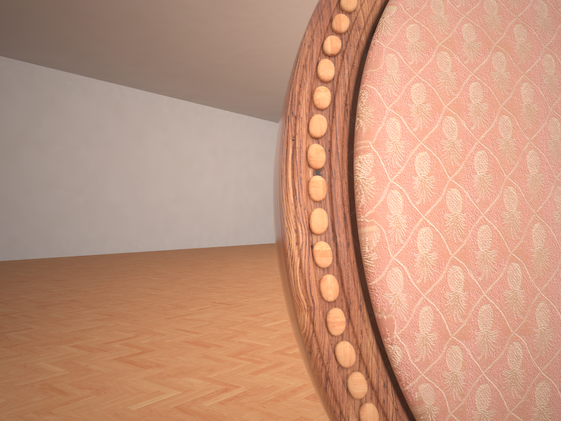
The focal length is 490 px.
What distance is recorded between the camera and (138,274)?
267 inches

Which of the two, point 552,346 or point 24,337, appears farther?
point 24,337

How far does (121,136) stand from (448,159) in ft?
39.9

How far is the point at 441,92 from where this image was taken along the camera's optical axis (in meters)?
0.21

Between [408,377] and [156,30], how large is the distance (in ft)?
29.5

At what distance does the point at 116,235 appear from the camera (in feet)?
37.5

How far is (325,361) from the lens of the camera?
0.67ft

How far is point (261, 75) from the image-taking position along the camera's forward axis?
10949mm

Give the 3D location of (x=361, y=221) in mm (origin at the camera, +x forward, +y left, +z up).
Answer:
(207, -34, -2)

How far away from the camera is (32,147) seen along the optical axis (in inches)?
392

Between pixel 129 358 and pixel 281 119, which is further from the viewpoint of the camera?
pixel 129 358

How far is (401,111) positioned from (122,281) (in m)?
6.17

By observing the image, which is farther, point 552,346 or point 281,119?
point 281,119

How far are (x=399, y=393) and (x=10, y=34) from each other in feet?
32.7

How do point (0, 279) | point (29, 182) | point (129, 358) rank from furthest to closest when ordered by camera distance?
point (29, 182), point (0, 279), point (129, 358)

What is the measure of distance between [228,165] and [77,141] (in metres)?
4.72

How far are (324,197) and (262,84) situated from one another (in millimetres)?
11835

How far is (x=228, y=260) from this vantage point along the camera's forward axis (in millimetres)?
9028

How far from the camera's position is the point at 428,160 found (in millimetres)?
207

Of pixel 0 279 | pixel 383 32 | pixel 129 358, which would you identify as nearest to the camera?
pixel 383 32

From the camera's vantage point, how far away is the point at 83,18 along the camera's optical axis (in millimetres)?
7783

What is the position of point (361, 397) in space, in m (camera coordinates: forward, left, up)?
(0.21, -0.03, -0.08)

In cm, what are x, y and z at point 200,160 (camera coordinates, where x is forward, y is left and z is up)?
(1353, 223, 155)
